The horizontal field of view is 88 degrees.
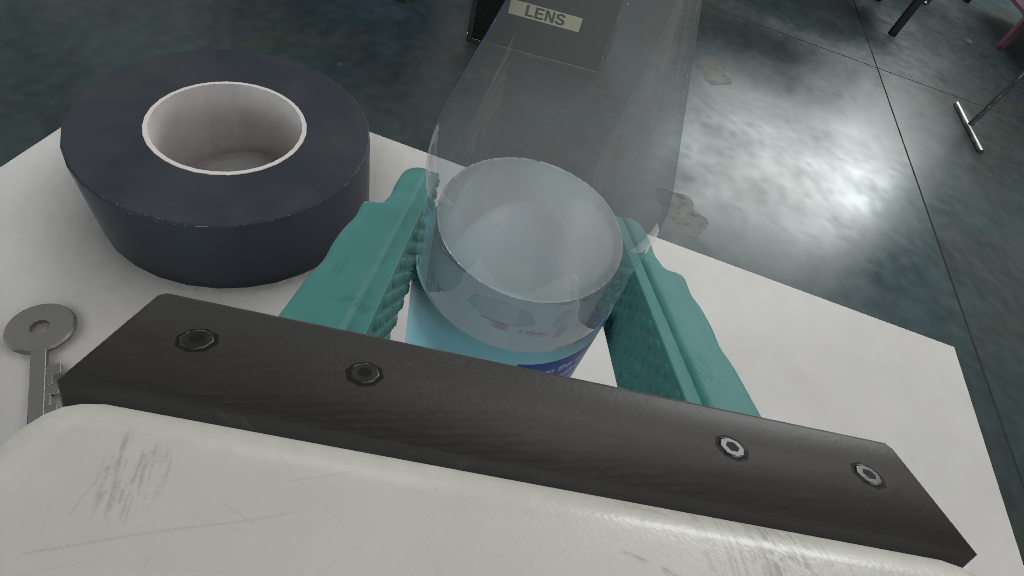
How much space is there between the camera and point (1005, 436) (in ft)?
5.43

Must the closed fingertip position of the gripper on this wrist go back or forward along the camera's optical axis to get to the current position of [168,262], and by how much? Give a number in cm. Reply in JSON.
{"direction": "forward", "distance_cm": 8.6}

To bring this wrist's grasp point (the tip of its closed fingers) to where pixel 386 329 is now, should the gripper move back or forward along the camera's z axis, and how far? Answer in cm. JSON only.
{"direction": "back", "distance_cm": 6.7}

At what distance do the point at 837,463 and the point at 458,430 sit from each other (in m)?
0.06

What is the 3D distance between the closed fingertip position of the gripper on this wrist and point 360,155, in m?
0.15

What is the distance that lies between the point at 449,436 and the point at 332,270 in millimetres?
57

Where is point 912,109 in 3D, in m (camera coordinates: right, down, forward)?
(2.225, -0.992, 2.975)

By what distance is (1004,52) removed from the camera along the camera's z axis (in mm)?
3935

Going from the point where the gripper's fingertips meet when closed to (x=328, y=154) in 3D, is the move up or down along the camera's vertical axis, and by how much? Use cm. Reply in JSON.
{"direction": "up", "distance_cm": 5.2}

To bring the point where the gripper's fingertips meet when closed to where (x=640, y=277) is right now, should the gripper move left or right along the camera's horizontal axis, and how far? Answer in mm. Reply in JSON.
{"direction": "right", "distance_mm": 32}

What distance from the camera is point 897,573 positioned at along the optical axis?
0.06 metres

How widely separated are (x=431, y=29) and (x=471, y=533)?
8.618ft

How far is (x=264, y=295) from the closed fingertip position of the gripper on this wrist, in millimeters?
175

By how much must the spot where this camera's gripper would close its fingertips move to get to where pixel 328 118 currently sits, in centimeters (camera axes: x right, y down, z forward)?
(-11.0, -7.8, 12.9)

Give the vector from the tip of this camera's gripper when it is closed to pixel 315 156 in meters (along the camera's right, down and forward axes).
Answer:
(-0.110, -0.050, 0.108)

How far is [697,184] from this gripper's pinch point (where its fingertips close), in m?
2.09

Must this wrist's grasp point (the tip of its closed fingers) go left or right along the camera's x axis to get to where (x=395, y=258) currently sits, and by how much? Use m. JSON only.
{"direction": "left", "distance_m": 0.028}

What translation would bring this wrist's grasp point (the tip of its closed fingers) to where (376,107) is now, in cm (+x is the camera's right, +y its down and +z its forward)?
(-49.9, -64.0, 177.7)

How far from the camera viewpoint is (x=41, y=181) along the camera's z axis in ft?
1.00

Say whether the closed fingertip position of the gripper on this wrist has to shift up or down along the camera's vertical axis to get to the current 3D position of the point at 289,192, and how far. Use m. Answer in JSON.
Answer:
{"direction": "up", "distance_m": 0.027}
